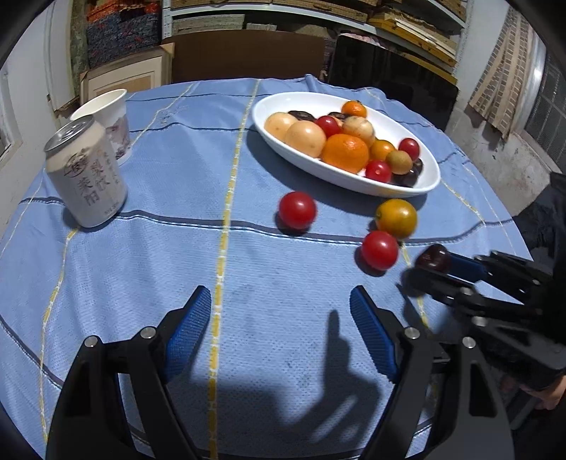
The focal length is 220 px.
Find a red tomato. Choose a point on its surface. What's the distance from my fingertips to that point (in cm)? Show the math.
Where the fingertips would meet: at (279, 290), depth ≈ 13.1 cm
Red tomato: at (297, 208), depth ≈ 15.6 cm
Forward = object depth - fingertip depth = 15.6 - 13.1 = 2.5 cm
Right of the fingertips ≈ 1.3 cm
Down from the fingertips ≈ -5.3 cm
Distance = √(forward² + right² + down²) = √(2.5² + 1.3² + (-5.3)²) = 6.0 cm
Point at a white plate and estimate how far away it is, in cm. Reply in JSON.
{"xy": [317, 104], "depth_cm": 31.2}
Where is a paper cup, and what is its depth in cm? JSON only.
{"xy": [113, 122], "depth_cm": 15.7}
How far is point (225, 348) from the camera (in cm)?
11.5
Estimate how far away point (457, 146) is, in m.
0.366
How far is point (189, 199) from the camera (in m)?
0.179
